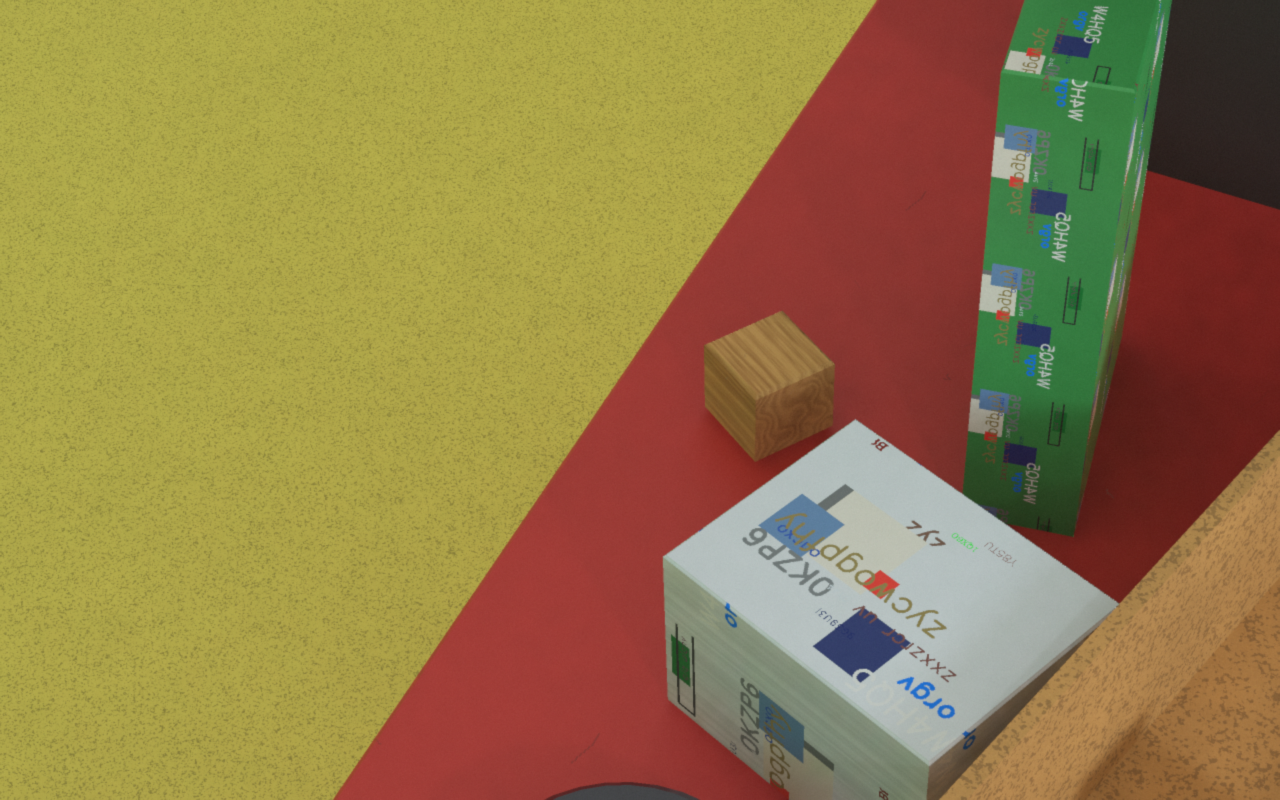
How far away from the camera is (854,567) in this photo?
0.692 m

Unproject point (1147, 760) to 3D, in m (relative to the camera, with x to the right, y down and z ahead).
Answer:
(0.149, 0.106, 0.719)

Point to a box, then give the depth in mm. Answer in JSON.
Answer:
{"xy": [1059, 249], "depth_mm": 706}

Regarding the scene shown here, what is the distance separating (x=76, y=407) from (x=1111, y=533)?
3.601 feet

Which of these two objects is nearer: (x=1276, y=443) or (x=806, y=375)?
(x=1276, y=443)

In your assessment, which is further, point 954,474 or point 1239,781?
point 954,474

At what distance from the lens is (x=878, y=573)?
690 millimetres

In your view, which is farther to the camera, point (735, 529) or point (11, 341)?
point (11, 341)

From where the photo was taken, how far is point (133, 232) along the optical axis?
1.871 metres

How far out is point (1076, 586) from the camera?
0.685 metres

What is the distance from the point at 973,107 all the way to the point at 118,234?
106.3 centimetres

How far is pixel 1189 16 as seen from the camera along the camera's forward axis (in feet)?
2.832

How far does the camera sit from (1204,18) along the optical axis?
861 millimetres

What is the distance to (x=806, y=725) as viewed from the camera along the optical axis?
684 millimetres

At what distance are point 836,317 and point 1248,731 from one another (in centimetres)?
21.8

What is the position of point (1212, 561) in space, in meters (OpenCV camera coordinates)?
(0.164, 0.046, 0.701)

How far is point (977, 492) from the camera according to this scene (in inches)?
30.89

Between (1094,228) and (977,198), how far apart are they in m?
0.213
